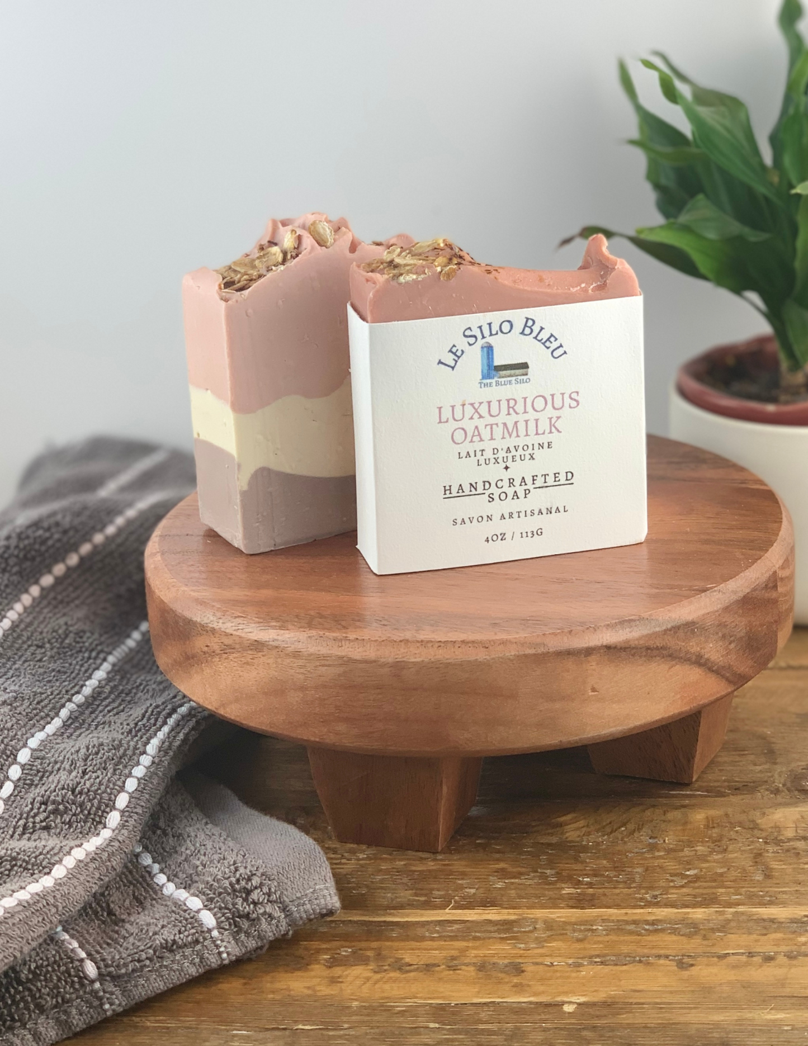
the wooden stand leg located at [393, 796] vs the pink soap bar located at [277, 383] (larger): The pink soap bar
the bar of soap located at [496, 409] est. width: 3.1 inches
physical length of the round wooden platform: 6.4 inches
